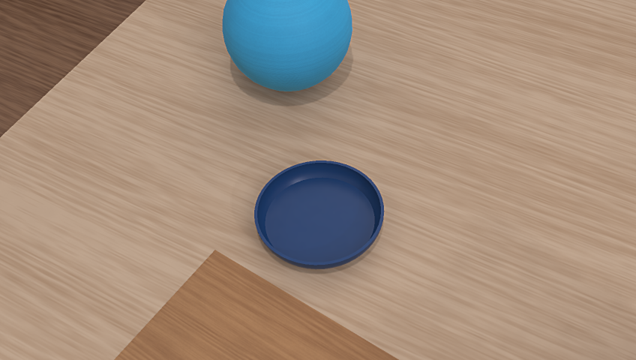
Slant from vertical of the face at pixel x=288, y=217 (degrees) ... 90
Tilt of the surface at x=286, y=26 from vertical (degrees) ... 40
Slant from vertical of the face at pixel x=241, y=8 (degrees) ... 41
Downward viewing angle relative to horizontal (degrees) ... 51
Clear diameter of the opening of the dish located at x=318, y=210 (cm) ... 6
